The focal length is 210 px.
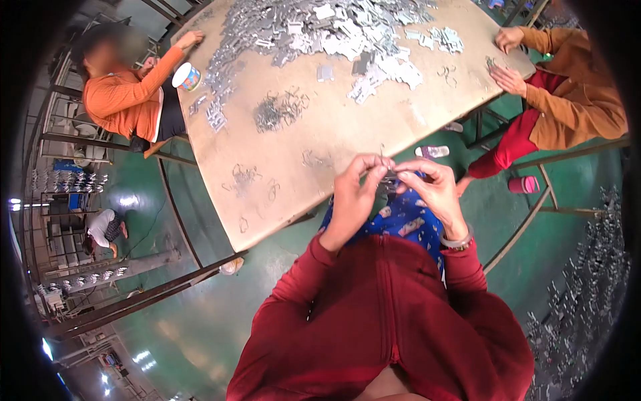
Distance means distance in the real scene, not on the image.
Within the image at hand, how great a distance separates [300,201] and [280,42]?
0.48 metres

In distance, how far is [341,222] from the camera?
0.28 meters

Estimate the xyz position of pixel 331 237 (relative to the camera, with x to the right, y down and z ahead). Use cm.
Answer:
(0.9, 4.8, 29.7)

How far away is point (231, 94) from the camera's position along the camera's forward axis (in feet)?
1.62

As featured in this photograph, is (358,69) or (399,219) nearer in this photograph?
(358,69)

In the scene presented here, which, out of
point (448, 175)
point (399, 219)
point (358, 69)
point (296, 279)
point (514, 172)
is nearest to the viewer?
point (448, 175)

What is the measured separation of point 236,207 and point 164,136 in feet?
2.10

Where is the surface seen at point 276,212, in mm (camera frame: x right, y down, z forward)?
(-113, 20, 471)

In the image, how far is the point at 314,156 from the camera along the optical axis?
0.45 meters

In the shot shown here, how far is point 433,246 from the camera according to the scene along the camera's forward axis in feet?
1.44

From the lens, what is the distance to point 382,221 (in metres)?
0.54

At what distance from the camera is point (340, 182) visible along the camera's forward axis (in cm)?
27.2

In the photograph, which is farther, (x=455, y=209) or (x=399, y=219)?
(x=399, y=219)

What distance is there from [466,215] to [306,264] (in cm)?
120.6

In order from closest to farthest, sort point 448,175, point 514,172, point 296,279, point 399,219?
point 448,175, point 296,279, point 399,219, point 514,172

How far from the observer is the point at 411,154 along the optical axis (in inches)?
44.81

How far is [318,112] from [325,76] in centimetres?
10.3

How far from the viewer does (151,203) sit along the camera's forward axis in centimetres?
155.9

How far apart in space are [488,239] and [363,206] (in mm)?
1369

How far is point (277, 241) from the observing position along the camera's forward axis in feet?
4.22

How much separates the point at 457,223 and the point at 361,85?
36.9cm

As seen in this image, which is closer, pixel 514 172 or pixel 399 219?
pixel 399 219

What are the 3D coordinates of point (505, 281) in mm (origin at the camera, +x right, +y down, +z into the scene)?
(1467, 627, 1079)
